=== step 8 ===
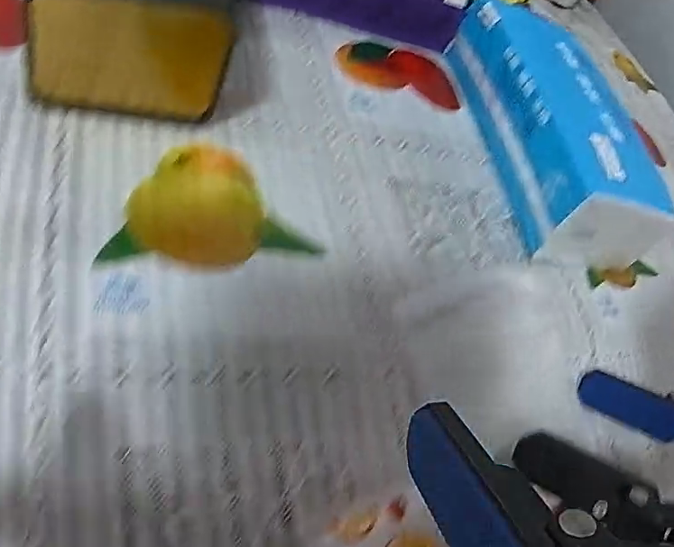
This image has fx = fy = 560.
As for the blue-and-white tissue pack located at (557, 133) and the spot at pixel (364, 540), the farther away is the blue-and-white tissue pack located at (557, 133).
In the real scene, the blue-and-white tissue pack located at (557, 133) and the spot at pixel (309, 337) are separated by 16.1 centimeters, point to point.
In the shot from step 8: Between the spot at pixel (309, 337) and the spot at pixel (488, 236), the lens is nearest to the spot at pixel (309, 337).
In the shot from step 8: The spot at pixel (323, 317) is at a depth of 20.5 centimeters.
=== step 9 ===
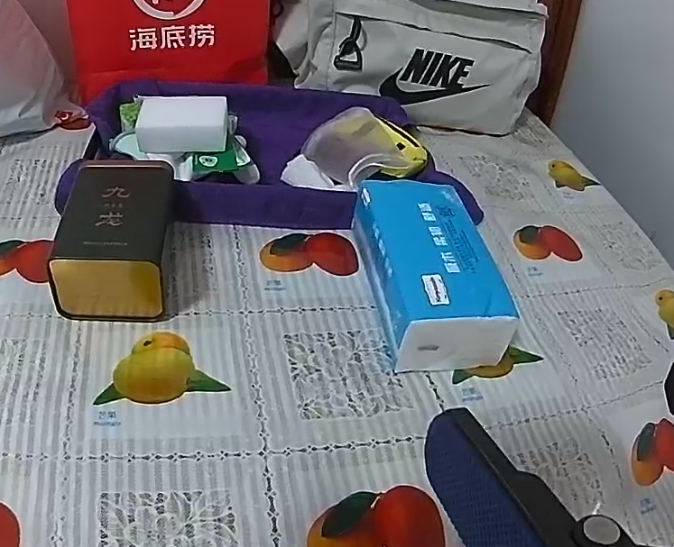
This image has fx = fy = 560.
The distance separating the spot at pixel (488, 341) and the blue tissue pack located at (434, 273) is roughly 6.3 centimeters.
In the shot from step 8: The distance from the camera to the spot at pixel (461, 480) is 9.5 centimeters.
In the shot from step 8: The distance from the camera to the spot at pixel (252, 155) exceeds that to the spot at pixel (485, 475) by 14.2 centimeters.
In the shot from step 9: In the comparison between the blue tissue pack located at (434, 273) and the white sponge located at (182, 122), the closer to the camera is the blue tissue pack.
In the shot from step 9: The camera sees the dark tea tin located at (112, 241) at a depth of 35.1 centimeters.
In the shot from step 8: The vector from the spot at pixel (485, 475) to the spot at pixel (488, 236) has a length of 19.2 centimeters.
